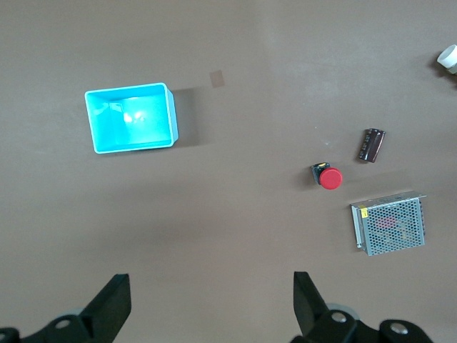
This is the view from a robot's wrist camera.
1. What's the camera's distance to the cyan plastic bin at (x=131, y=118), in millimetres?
It's roughly 544 millimetres from the lens.
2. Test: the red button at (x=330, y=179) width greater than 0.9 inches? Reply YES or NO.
YES
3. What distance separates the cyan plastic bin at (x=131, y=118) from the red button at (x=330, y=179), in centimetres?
roughly 39.4 centimetres
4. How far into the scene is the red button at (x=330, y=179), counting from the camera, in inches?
I'd say 18.8 inches.
